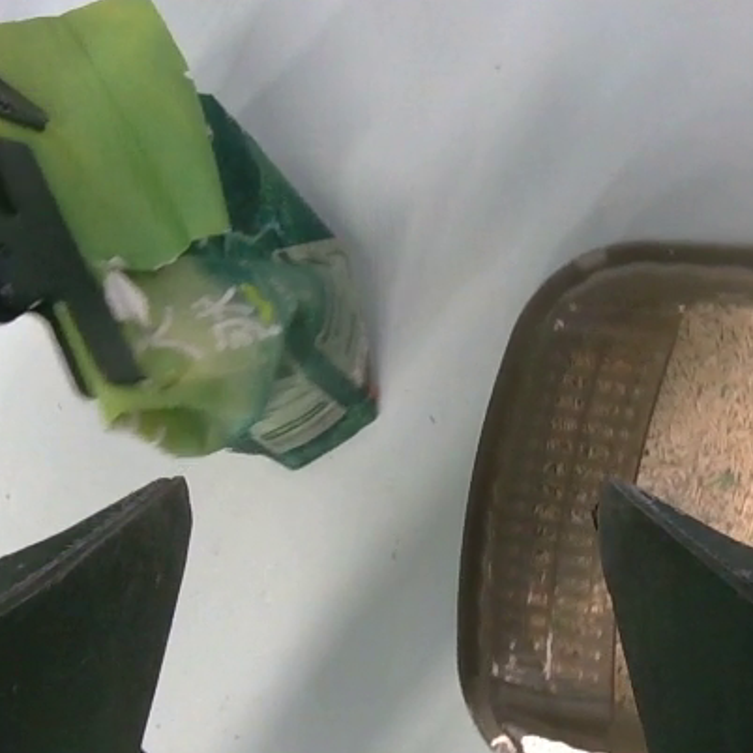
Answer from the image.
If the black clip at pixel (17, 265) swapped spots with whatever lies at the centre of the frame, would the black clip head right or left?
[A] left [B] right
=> [B] right
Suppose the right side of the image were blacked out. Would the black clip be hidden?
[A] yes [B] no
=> [B] no
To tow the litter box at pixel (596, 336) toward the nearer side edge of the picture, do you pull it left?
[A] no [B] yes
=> [A] no
